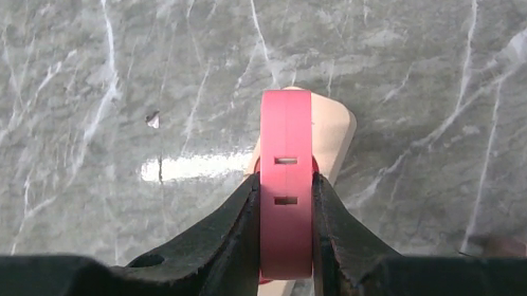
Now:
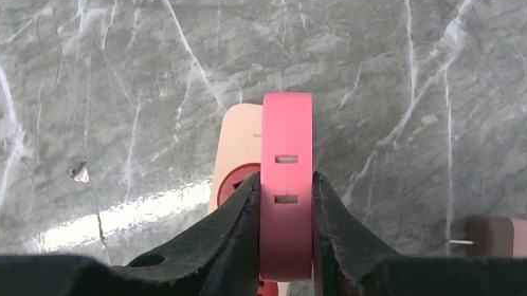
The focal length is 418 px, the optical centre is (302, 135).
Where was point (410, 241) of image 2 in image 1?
[424, 243]
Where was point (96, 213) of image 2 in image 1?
[160, 155]
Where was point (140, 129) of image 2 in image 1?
[205, 91]
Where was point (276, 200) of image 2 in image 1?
moved
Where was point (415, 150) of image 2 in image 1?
[449, 157]
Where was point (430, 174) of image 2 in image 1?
[459, 184]
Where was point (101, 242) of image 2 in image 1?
[158, 180]
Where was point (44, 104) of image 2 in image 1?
[136, 57]
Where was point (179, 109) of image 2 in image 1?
[239, 79]
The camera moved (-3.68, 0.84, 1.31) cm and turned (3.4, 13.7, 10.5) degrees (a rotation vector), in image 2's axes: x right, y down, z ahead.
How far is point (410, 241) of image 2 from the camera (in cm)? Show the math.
In image 1: (424, 243)
Lens distortion: small
With the camera's turn undone = (424, 243) rotated by (-3.4, -13.7, -10.5) degrees = (341, 250)
Shift in x = 341 - 410 = -69 px
Pixels from centre = 341 - 302 = 39 px
Depth = (focal length * move right - pixels from centre * move ahead) / shift = (418 * (-3.68) - 39 * 1.31) / (-69) = (-1538.24 - 51.09) / (-69) = -1589.33 / (-69) = 23.0 cm
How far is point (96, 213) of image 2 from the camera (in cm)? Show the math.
In image 1: (160, 155)
Lens distortion: small
With the camera's turn undone = (160, 155) rotated by (-3.4, -13.7, -10.5) degrees = (45, 223)
Shift in x = 45 - 96 = -51 px
Pixels from centre = 45 - 302 = -257 px
Depth = (focal length * move right - pixels from centre * move ahead) / shift = (418 * (-3.68) - (-257) * 1.31) / (-51) = (-1538.24 - (-336.67)) / (-51) = -1201.57 / (-51) = 23.6 cm
